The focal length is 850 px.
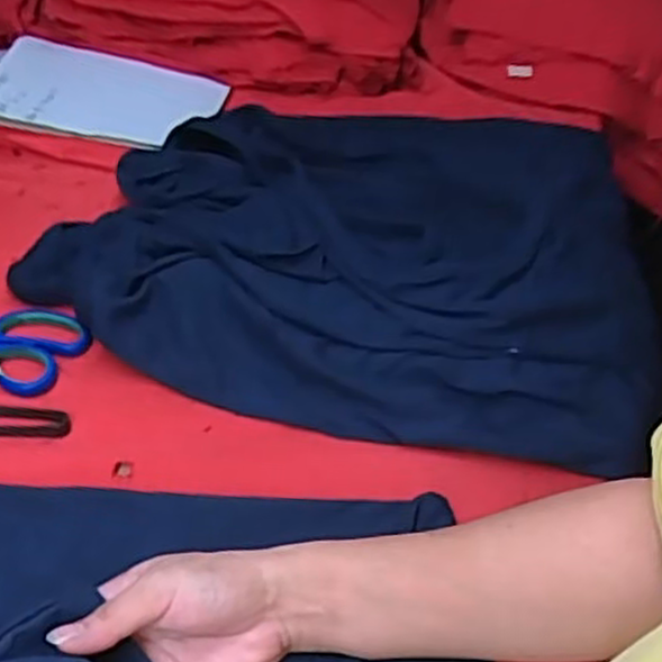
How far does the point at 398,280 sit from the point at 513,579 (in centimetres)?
25.4

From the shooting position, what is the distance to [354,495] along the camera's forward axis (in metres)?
0.518

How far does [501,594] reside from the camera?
405 mm

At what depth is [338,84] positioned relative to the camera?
81.8 centimetres

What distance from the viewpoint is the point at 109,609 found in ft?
1.260

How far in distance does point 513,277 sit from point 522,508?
0.717 feet

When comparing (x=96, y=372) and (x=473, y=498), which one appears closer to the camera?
(x=473, y=498)

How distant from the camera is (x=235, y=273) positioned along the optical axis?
0.594 metres

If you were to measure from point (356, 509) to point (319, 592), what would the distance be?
9.9cm

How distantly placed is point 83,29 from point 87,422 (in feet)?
1.484

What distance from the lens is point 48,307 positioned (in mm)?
606

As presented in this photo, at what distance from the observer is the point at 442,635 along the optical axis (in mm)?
412

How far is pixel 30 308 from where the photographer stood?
60.4 centimetres

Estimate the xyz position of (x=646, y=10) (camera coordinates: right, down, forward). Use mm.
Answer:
(310, -307, 923)

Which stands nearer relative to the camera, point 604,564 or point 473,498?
point 604,564

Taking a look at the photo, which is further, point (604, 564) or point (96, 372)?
point (96, 372)

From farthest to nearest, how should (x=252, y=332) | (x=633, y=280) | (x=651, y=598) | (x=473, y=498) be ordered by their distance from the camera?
1. (x=633, y=280)
2. (x=252, y=332)
3. (x=473, y=498)
4. (x=651, y=598)

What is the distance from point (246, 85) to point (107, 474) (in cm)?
45.0

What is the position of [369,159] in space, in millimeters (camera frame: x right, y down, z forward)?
(30, -134, 726)

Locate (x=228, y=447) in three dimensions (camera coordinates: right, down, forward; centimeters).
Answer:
(-6.5, 7.5, 53.1)

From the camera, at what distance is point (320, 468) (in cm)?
52.7

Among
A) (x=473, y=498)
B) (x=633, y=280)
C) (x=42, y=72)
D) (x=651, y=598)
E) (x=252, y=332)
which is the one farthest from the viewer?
(x=42, y=72)
